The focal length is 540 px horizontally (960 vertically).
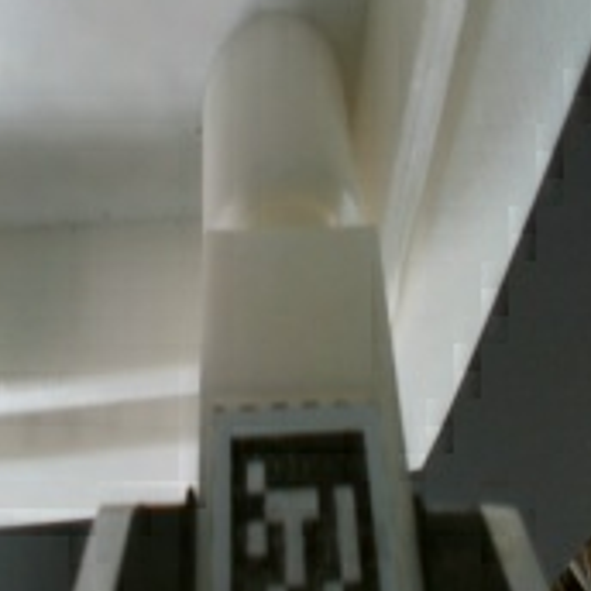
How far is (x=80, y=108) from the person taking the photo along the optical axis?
0.122 m

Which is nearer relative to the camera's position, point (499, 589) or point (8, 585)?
point (499, 589)

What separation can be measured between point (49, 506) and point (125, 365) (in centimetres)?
3.4

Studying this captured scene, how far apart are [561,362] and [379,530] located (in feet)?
0.532

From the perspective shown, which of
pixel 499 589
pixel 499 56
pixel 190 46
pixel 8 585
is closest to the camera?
pixel 499 589

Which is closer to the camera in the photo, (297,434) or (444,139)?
(297,434)

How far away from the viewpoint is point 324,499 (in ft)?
0.236

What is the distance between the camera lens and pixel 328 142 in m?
0.113

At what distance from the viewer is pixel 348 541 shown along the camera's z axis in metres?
0.070

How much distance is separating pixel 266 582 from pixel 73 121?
8.5 centimetres

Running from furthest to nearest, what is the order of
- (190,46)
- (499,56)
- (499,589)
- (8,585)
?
(8,585), (190,46), (499,56), (499,589)

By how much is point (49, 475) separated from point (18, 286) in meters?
0.028

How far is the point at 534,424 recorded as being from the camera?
0.749 ft

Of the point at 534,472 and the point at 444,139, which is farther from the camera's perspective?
the point at 534,472

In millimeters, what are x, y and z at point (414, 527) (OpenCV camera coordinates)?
(16, 18, 77)

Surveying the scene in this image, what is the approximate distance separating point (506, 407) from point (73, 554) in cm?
18.1

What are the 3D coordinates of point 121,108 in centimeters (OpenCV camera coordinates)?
(-4.0, -2.5, 12.4)

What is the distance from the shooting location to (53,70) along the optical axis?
0.116 meters

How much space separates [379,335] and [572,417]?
0.594 feet

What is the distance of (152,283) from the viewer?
138mm

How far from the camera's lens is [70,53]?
0.115m

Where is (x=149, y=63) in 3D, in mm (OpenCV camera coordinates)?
(-33, -29, 119)

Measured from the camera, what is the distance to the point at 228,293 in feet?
0.264
